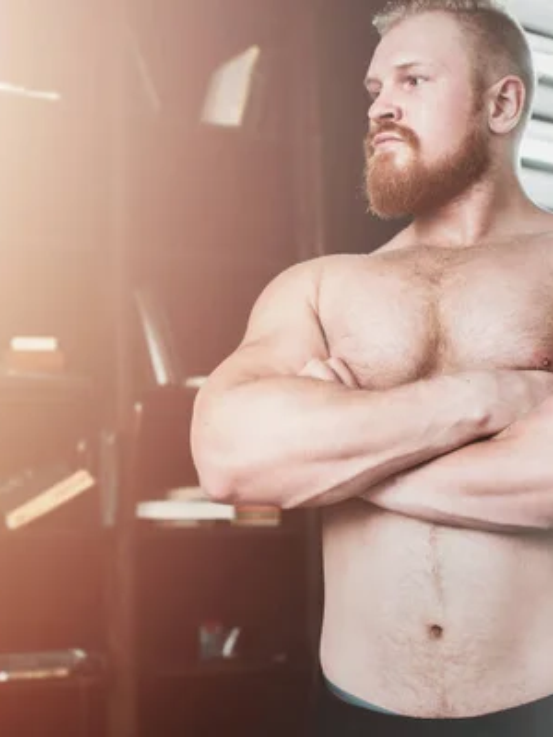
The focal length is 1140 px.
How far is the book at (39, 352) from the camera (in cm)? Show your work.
Opposite edges: (6, 355), (64, 355)
Actual span ≈ 13.3 cm
Apparent span = 64 − 6 = 58 px
Depth = focal length × actual span ÷ apparent span = 1140 × 13.3 ÷ 58 = 261.4 cm
